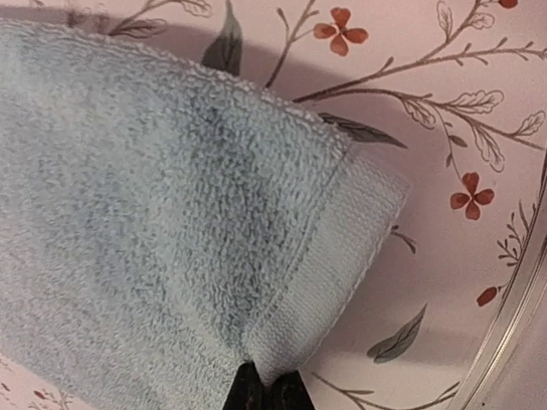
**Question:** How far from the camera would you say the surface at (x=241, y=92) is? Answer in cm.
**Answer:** 8.7

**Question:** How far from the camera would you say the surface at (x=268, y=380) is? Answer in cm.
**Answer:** 8.5

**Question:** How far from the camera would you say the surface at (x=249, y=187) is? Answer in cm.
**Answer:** 9.2

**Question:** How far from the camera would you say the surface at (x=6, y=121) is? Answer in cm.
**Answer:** 10.2

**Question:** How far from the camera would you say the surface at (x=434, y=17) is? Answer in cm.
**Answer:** 8.2

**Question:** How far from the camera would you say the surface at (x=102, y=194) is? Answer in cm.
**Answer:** 10.4

